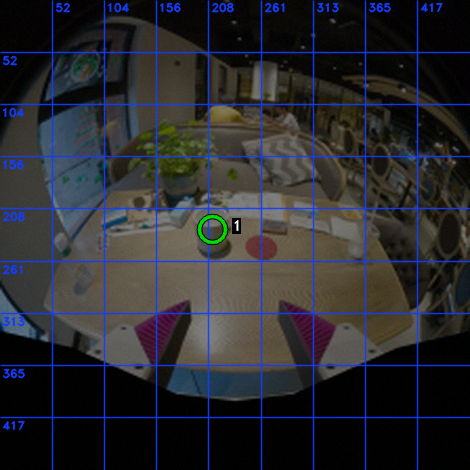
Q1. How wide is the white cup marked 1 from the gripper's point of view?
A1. 0.086 m.

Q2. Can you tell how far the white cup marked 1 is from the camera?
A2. 0.416 m.

